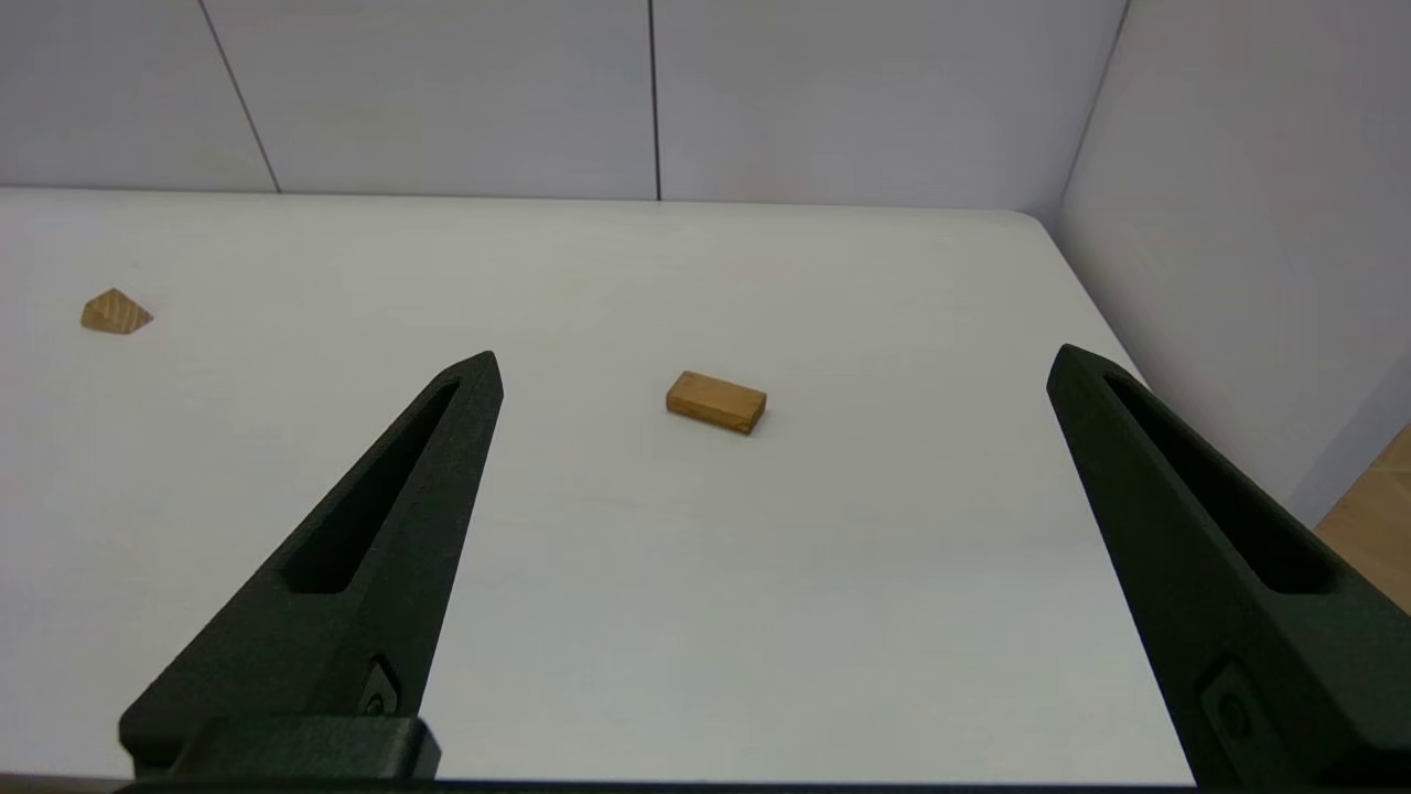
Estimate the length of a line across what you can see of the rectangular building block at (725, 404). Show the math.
Physical size: about 6.2 cm
Opposite edges: (669, 388), (762, 416)
Apparent size = sqrt((762 - 669)^2 + (416 - 388)^2) = 97 px
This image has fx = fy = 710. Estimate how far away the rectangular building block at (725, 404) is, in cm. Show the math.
Depth = focal length * physical size / apparent size = 710 * 6.2 / 97 = 45.4 cm
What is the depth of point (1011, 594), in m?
0.352
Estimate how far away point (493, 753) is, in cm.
29.4
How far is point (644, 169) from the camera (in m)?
0.691
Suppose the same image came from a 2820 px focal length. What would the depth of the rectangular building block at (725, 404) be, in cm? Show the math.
Depth = focal length * physical size / apparent size = 2820 * 6.2 / 97 = 180.2 cm
